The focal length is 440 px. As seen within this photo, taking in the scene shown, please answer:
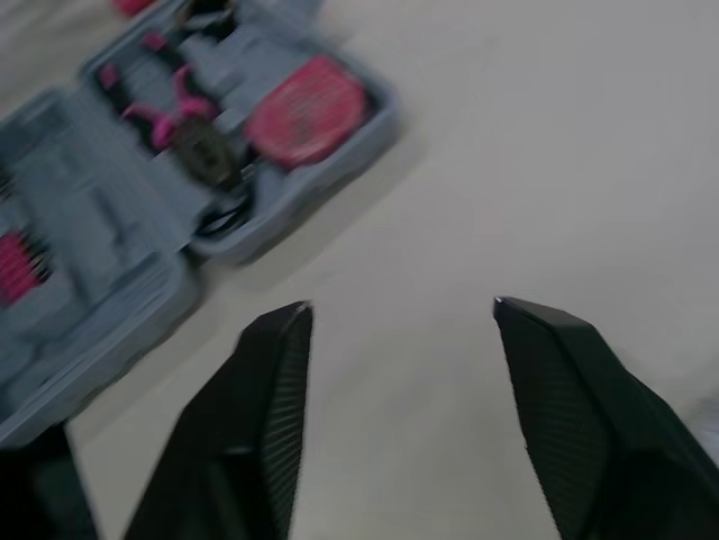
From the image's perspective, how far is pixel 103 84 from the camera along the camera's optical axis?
0.965 feet

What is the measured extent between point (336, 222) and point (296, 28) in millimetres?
133

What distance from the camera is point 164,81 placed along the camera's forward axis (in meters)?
0.29

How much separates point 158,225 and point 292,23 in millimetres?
149

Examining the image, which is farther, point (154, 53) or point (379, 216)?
point (154, 53)

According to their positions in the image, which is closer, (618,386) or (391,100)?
(618,386)

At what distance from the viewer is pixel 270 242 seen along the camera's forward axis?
220mm

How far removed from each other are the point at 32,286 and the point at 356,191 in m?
0.17

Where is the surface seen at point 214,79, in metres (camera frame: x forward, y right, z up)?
(0.272, -0.090, 0.117)

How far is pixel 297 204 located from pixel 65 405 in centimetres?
13.6

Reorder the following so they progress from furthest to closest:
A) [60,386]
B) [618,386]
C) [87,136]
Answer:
[87,136] → [60,386] → [618,386]

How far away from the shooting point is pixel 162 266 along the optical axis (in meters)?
0.21

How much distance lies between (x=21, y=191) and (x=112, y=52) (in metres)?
0.11

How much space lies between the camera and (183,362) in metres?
0.20

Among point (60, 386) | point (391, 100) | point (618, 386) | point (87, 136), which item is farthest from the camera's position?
point (87, 136)

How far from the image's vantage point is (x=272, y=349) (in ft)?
0.24

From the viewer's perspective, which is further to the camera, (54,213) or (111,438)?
(54,213)

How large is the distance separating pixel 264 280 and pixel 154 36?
20.9 cm

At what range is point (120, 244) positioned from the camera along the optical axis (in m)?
0.23

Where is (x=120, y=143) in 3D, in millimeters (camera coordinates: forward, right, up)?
(265, -143, 76)

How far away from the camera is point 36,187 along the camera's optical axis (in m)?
0.27

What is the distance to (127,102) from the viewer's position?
283mm

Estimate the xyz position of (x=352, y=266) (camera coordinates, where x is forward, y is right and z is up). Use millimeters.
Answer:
(204, -4, 2)
